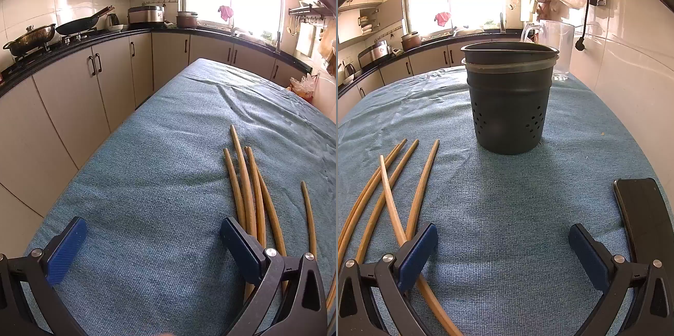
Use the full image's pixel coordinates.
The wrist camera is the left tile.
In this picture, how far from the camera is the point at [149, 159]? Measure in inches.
Around 5.6 in.
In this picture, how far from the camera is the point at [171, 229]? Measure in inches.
Around 4.2 in.
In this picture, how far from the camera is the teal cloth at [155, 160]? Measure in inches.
Around 5.6 in.
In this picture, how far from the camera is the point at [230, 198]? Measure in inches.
Around 4.9 in.
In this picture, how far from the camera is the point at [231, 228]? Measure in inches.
Around 3.6 in.
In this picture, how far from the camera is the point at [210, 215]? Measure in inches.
Around 4.5 in.
